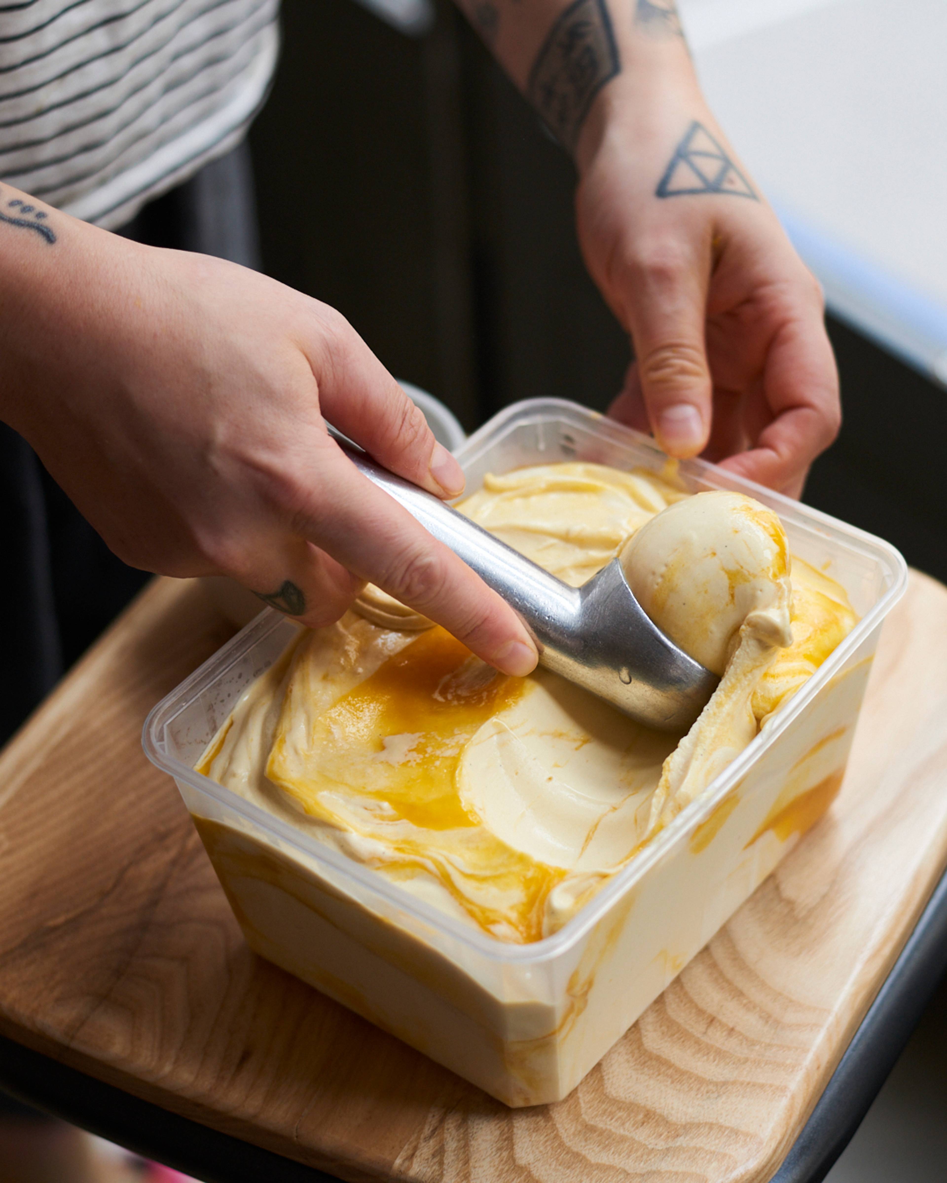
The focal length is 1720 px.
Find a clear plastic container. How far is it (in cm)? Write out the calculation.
Location: (623, 920)
Edges: (297, 974), (901, 589)
Span in the image = √((901 − 297)² + (974 − 589)²) = 716 px
Real span ≈ 22.6 cm
Distance = focal length × real span / span in the image = 1720 × 22.6 / 716 = 54.3 cm
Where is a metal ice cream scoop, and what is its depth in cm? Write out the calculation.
Location: (570, 615)
Edges: (335, 438), (697, 711)
Span in the image = √((697 − 335)² + (711 − 438)²) = 453 px
Real span ≈ 14.8 cm
Distance = focal length × real span / span in the image = 1720 × 14.8 / 453 = 56.2 cm
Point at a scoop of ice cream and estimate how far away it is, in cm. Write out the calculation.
Location: (710, 573)
Edges: (663, 511), (774, 644)
Span in the image = √((774 − 663)² + (644 − 511)²) = 173 px
Real span ≈ 5.5 cm
Distance = focal length × real span / span in the image = 1720 × 5.5 / 173 = 54.7 cm
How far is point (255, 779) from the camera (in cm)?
55.0
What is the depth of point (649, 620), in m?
0.553
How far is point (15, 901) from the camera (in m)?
0.617
